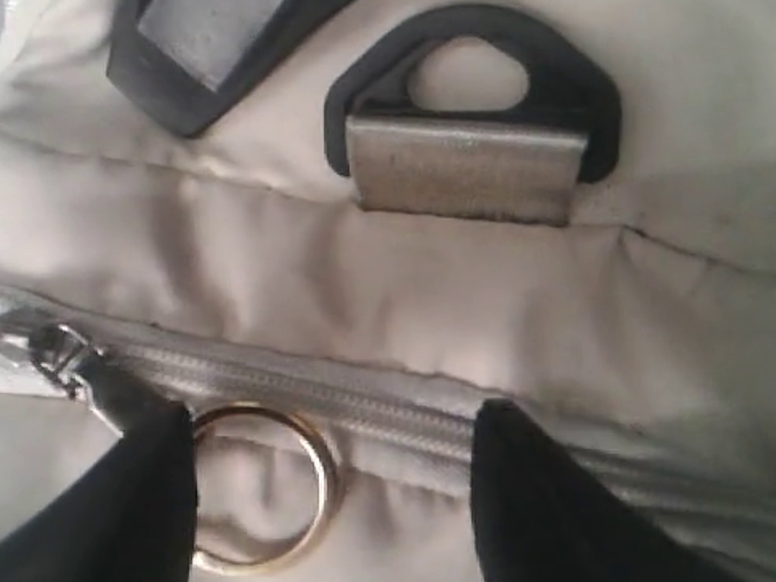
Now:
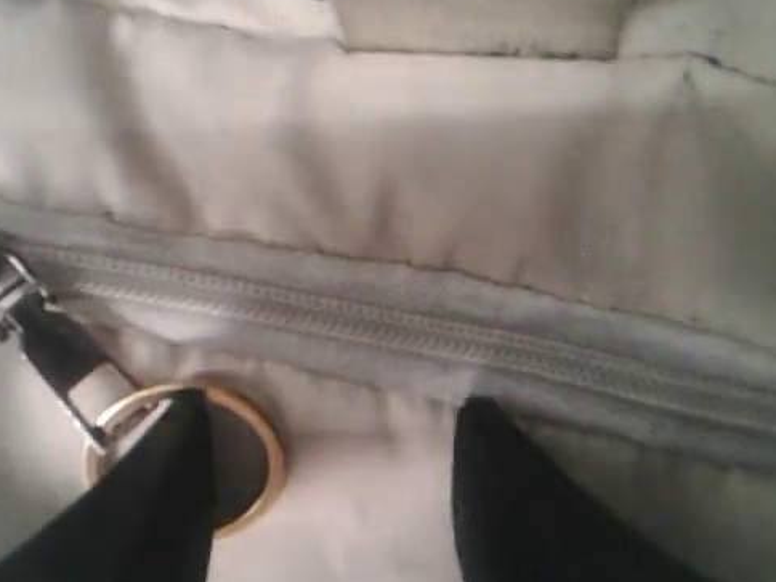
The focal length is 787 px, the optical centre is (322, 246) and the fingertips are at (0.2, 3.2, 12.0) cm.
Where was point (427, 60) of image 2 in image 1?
[424, 219]
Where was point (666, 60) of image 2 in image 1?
[603, 229]
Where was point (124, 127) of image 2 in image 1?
[183, 258]
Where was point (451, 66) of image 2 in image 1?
[442, 224]
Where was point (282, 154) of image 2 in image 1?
[307, 281]
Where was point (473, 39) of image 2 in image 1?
[459, 206]
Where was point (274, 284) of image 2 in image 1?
[289, 376]
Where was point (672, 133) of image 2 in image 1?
[610, 280]
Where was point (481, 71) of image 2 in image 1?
[465, 228]
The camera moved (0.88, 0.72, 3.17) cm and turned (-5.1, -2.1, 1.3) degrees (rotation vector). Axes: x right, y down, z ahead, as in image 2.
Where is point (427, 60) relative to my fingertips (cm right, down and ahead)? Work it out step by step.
In image 1: (424, 219)
Lens distortion: small
Corrected for the turn = (424, 219) rotated by (5.1, 2.1, -1.3) degrees = (453, 145)
Parallax in y = 145 − 60 = 85 px
Pixels from centre = 145 − 246 = -101 px
Depth = (focal length × move down − pixels from centre × move ahead) ÷ parallax = (787 × 0.72 − (-101) × 3.17) ÷ 85 = (566.64 − (-320.17)) ÷ 85 = 886.81 ÷ 85 = 10.4 cm
Right of the camera = (x − centre x) × depth ÷ focal length = (427 − 322) × 10.4 ÷ 787 = 1.4 cm
Down from the camera = (y − centre y) × depth ÷ focal length = (60 − 246) × 10.4 ÷ 787 = -2.5 cm
From the fingertips = (right, down, depth) − fingertips = (1.4, -2.5, 10.4) − (0.2, 3.2, 12.0) = (1.2, -5.7, -1.6) cm
Would closing now pinch that exact spot? no
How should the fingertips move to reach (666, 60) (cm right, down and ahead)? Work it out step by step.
In image 1: (603, 229)
Lens distortion: small
Corrected for the turn = (603, 229) rotated by (5.1, 2.1, -1.3) degrees = (637, 151)
Parallax in y = 151 − 60 = 91 px
Pixels from centre = 151 − 246 = -95 px
Depth = (focal length × move down − pixels from centre × move ahead) ÷ parallax = (787 × 0.72 − (-95) × 3.17) ÷ 91 = (566.64 − (-301.15)) ÷ 91 = 867.79 ÷ 91 = 9.5 cm
Right of the camera = (x − centre x) × depth ÷ focal length = (666 − 322) × 9.5 ÷ 787 = 4.2 cm
Down from the camera = (y − centre y) × depth ÷ focal length = (60 − 246) × 9.5 ÷ 787 = -2.2 cm
From the fingertips = (right, down, depth) − fingertips = (4.2, -2.2, 9.5) − (0.2, 3.2, 12.0) = (4.0, -5.4, -2.5) cm
Would closing now pinch that exact spot? no
